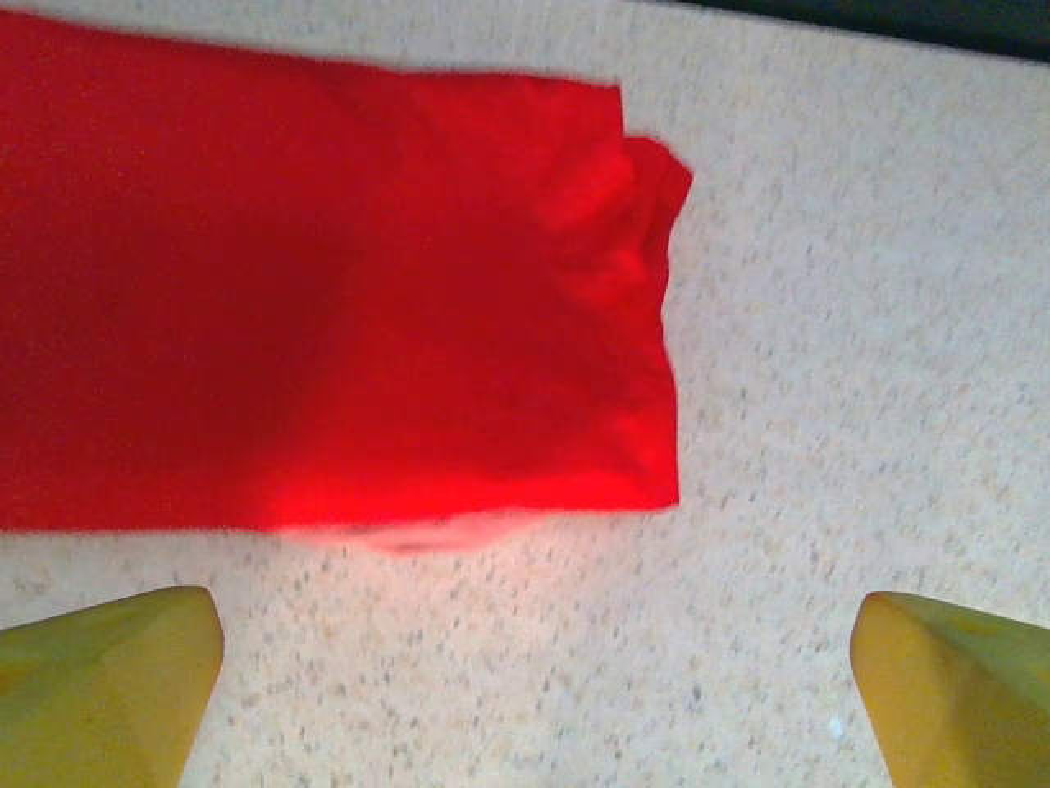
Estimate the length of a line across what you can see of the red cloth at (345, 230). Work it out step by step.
True span ≈ 17.3 cm
Edge pixels: (345, 63), (345, 522)
Span in the image = 522 - 63 = 459 px
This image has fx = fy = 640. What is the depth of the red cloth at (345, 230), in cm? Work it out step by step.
Distance = focal length * true span / span in the image = 640 * 17.3 / 459 = 24.1 cm
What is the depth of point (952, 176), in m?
0.40
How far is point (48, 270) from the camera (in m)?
0.21
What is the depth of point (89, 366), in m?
0.20
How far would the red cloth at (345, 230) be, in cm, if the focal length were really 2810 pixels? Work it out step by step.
Distance = focal length * true span / span in the image = 2810 * 17.3 / 459 = 105.9 cm
